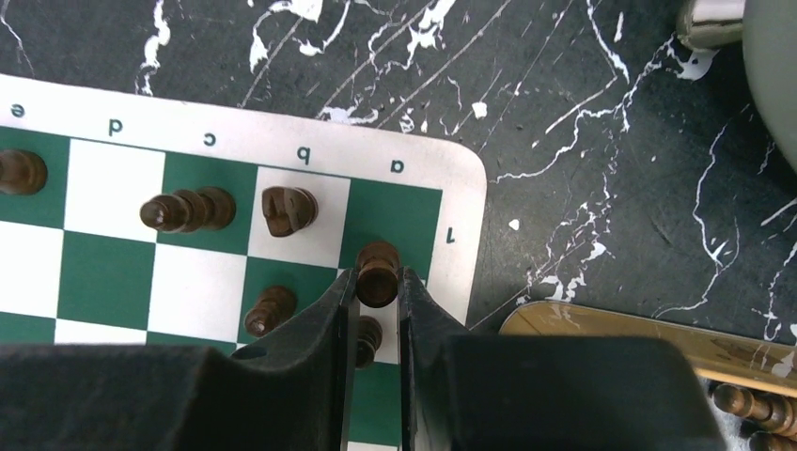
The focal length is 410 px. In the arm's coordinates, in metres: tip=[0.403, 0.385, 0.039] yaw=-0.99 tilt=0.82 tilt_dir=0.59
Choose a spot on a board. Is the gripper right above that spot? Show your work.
Board: at (109, 281)
Going straight down, the gripper lands at: (377, 277)
Offset right in the image ≈ -0.110 m
Offset up in the image ≈ -0.003 m
Image right, in the arm's axes = (cos(yaw), sin(yaw)) = (cos(-0.99), sin(-0.99)) = (0.549, -0.836)
Image up, in the arm's axes = (-sin(yaw), cos(yaw)) = (0.836, 0.549)
Move = offset right * image right + offset up * image up = -0.110 * (0.549, -0.836) + (-0.003) * (0.836, 0.549) = (-0.063, 0.090) m
Target = tip + move = (0.403, 0.385) + (-0.063, 0.090) = (0.340, 0.475) m
Distance to move = sqrt((-0.063)^2 + 0.090^2) = 0.110 m
Lined up (within 0.02 m)? 0.110 >= 0.02, so no
